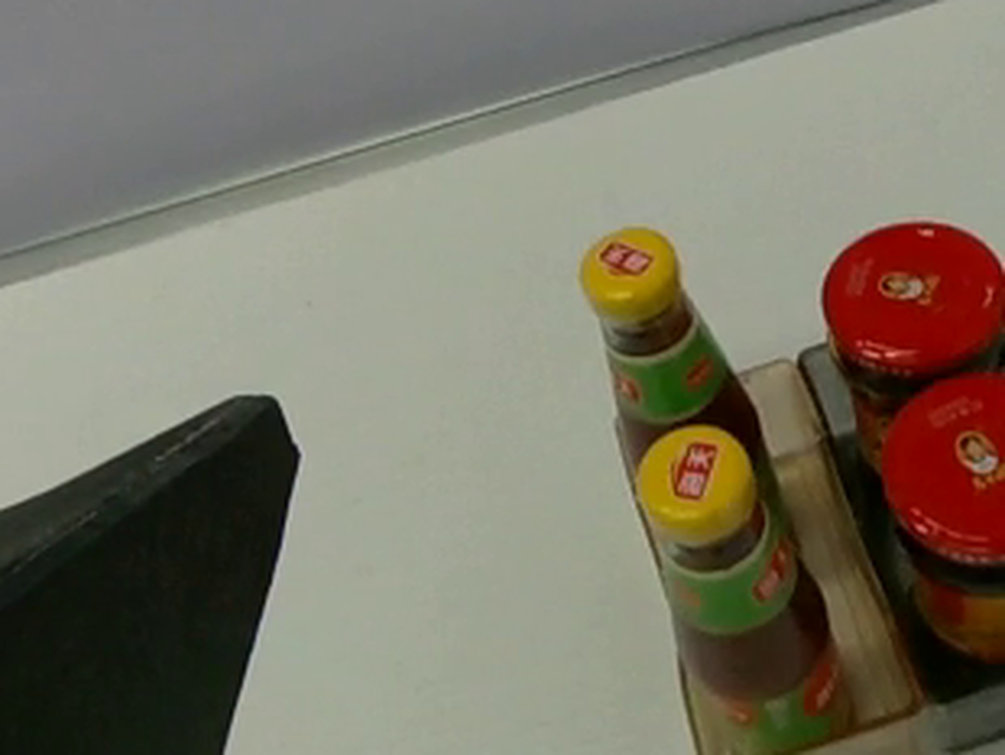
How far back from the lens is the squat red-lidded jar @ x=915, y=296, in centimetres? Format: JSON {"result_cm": 44.9}
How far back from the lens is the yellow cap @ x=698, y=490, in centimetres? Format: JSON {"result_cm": 35.6}
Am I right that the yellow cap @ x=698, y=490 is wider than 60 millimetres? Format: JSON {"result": false}
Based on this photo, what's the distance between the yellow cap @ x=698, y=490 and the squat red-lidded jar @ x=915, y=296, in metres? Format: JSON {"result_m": 0.132}
